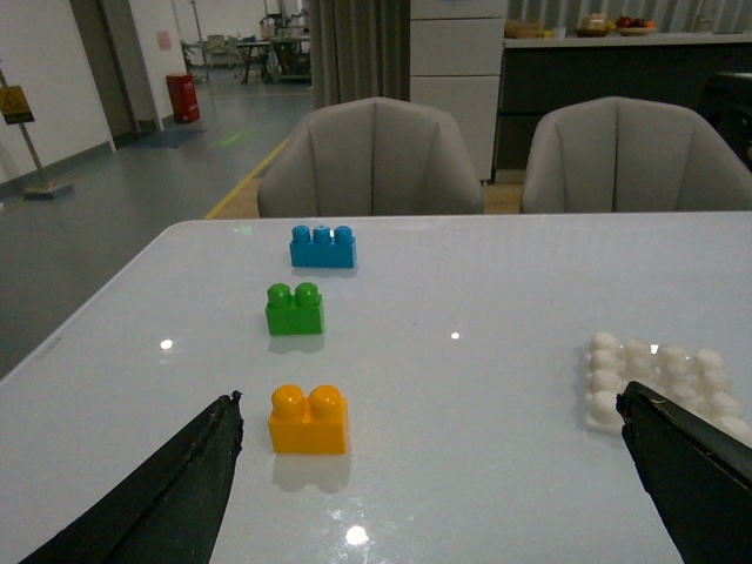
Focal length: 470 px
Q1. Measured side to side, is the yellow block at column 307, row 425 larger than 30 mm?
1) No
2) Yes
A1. 2)

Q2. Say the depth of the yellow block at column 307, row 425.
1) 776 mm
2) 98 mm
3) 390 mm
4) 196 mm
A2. 3)

